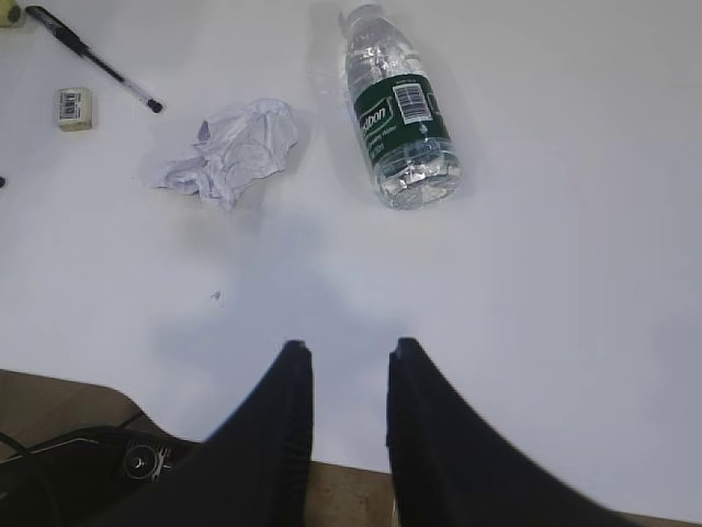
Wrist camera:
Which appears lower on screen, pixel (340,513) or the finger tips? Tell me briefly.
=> In the image, pixel (340,513) appears lower than the finger tips.
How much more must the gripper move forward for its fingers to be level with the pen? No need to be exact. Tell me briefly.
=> Looks like 38 cm.
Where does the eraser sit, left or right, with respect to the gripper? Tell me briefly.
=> Left for the eraser.
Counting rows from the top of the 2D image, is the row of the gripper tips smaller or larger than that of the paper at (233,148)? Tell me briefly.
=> The row number is larger for the gripper tips.
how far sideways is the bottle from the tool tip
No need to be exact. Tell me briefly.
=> Something like 4 cm right.
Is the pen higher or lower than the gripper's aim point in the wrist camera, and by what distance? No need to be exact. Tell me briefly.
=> Shift 3 cm up to line up.
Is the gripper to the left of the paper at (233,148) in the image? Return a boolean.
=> false
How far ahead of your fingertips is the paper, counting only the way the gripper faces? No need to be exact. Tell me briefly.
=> Around 27 cm forward.
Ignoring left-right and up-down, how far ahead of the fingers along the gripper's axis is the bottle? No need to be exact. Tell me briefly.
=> The bottle: 28 cm.
